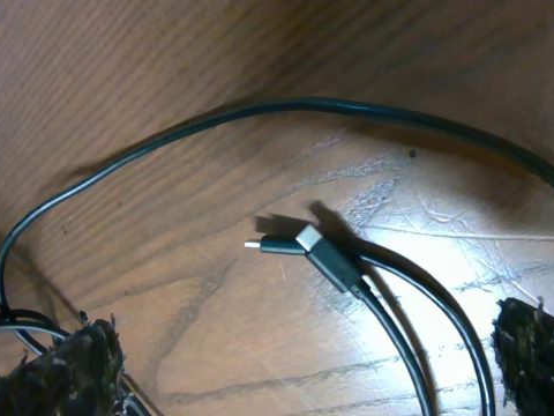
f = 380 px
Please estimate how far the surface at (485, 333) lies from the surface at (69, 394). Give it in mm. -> Around 131 mm, point to point.
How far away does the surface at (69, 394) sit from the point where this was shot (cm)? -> Roughly 7.8 cm from the viewpoint.
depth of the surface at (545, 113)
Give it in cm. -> I'd say 10.7 cm.
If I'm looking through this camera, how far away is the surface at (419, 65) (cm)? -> It's 11.7 cm away.
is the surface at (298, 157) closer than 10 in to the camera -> yep
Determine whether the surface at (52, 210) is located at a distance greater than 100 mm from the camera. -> yep
